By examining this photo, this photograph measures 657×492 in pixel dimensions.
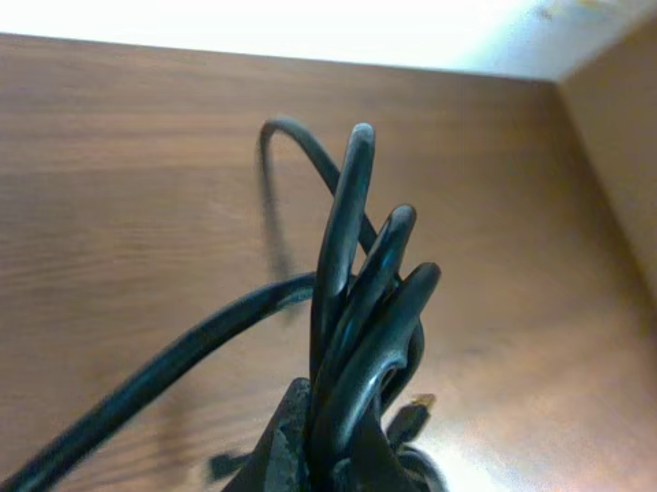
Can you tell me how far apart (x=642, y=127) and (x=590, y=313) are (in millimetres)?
345

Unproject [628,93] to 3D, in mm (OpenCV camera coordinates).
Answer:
(518, -263, 754)

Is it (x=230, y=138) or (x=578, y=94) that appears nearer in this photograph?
(x=230, y=138)

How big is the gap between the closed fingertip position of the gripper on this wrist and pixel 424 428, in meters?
0.42

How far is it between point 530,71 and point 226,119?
1.907ft

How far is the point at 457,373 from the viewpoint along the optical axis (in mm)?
513

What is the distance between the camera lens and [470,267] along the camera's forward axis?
0.58 m

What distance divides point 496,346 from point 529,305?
3.70 inches

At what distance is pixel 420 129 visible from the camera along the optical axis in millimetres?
629

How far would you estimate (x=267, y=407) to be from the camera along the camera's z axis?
1.337 feet

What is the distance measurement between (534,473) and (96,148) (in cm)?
59.2

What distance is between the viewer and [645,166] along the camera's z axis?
2.446 ft

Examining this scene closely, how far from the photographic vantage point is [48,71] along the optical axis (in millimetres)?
423

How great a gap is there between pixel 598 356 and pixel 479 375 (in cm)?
23.7

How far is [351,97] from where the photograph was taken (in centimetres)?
58.9

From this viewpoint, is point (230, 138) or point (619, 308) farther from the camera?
point (619, 308)

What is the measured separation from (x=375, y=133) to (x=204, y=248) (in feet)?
0.93

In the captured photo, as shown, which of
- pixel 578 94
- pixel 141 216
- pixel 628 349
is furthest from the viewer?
pixel 578 94

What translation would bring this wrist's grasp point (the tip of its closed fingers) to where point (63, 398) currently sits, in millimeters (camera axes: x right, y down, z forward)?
(-205, 84, 248)

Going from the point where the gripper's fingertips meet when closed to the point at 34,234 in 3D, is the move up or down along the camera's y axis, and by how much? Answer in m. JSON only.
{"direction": "up", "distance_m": 0.044}

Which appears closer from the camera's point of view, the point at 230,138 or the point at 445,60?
the point at 230,138

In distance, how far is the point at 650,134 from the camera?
0.73m

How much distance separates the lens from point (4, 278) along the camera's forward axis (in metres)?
0.35

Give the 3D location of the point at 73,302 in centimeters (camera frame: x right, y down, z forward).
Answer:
(-21.1, 4.7, 36.8)

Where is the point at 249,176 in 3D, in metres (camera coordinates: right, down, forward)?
(-0.085, -0.074, 0.481)

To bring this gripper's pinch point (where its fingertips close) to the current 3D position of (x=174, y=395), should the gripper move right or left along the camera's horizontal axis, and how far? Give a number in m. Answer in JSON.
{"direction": "left", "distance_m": 0.131}

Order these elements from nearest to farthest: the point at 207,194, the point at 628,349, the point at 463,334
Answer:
the point at 207,194, the point at 463,334, the point at 628,349
